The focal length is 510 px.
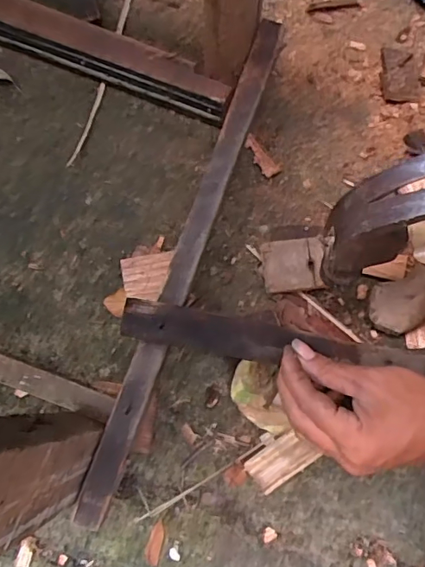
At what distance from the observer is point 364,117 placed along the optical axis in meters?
0.538

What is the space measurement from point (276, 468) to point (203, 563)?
101 millimetres

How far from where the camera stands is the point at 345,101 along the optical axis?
0.543 meters

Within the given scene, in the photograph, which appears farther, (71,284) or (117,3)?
(117,3)

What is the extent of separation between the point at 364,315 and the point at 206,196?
0.190 metres

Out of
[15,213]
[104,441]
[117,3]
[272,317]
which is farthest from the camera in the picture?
[117,3]

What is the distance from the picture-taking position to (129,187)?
528mm

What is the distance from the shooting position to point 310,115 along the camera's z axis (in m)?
0.540

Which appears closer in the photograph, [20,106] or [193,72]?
[193,72]

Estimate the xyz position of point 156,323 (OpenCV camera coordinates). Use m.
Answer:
(-0.042, 0.030, 0.386)

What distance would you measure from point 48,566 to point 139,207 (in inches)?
13.30

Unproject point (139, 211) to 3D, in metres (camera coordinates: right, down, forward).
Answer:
(-0.074, -0.073, 0.523)

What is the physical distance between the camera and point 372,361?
40.5 centimetres

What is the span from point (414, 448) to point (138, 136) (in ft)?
1.294

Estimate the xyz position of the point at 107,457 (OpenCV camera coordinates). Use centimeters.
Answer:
(-8.0, 13.3, 39.3)

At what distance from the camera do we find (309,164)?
52.6 centimetres

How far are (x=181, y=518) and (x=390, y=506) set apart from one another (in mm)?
183

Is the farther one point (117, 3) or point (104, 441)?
point (117, 3)

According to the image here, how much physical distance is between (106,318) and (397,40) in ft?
1.424

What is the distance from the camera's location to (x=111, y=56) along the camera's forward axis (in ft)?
1.670

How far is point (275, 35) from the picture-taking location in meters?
0.476

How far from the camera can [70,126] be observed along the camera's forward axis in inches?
21.53

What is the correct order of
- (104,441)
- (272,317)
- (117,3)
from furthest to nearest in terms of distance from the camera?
(117,3) > (272,317) > (104,441)
